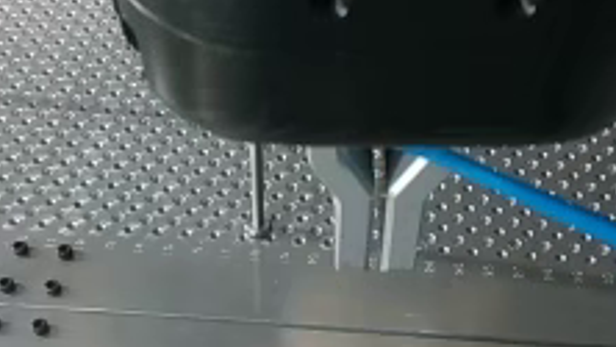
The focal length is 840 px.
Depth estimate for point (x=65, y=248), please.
57 cm
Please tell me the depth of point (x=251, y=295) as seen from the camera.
55 cm
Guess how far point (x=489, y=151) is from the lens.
65 cm
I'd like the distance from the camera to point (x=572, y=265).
58 cm
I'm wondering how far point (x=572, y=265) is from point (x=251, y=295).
22 cm
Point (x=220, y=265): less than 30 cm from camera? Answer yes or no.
no
